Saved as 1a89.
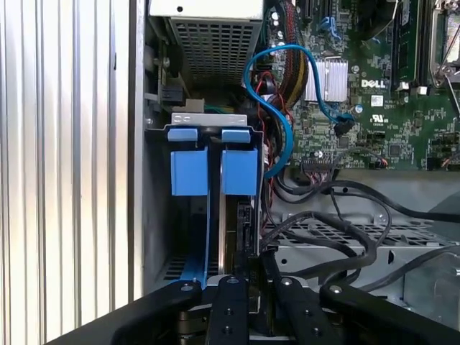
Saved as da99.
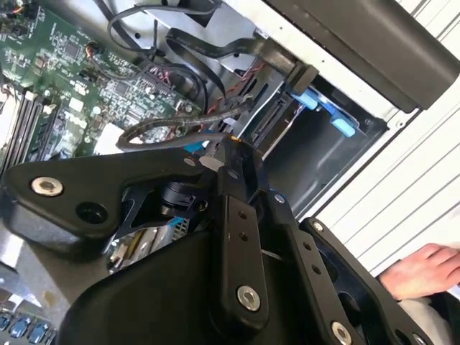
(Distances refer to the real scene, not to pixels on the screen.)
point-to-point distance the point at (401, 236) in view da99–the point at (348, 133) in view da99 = 13 inches
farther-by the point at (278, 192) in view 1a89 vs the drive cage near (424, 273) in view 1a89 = 4 inches
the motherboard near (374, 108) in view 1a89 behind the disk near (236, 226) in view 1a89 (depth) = 5 inches
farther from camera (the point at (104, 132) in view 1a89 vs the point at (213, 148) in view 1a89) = the point at (104, 132) in view 1a89
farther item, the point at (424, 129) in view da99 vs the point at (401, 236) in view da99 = the point at (401, 236) in view da99
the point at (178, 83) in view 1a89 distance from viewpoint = 8 inches
